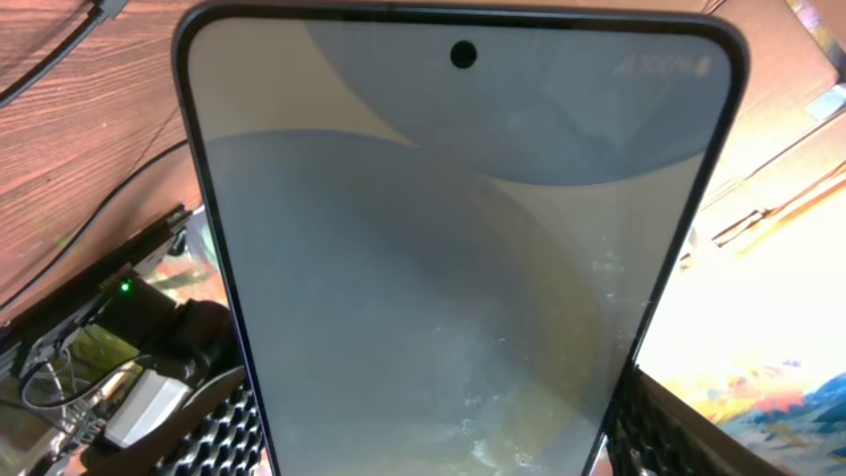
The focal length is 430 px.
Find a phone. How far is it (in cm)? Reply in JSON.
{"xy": [456, 152], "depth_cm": 6.5}
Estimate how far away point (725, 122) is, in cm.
6.1
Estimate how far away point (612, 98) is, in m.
0.06
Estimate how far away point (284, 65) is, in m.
0.06
